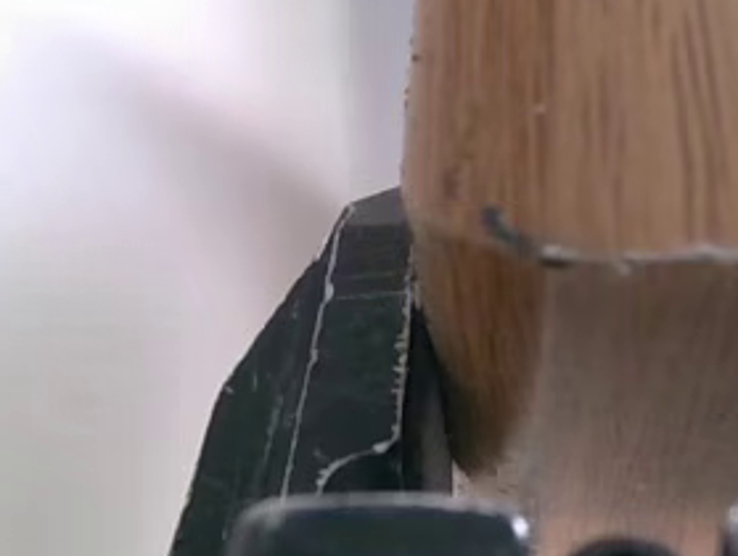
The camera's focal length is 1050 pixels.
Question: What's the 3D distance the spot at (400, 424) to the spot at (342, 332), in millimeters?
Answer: 9 mm

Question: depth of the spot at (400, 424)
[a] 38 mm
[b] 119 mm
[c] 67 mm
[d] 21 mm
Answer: c

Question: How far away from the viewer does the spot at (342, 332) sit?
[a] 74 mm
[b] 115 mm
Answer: a

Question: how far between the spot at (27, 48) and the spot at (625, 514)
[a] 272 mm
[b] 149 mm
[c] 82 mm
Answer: b

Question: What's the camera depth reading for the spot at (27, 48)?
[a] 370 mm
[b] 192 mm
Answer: b

